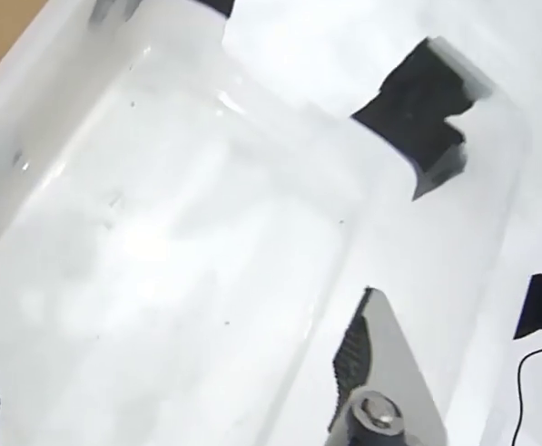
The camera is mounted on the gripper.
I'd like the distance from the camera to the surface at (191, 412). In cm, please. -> 21.8 cm
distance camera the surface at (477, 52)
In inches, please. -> 16.1 in
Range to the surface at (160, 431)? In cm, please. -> 20.7 cm
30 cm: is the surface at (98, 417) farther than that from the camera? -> No
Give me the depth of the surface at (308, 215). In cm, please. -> 28.6 cm
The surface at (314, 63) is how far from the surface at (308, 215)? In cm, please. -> 10.6 cm
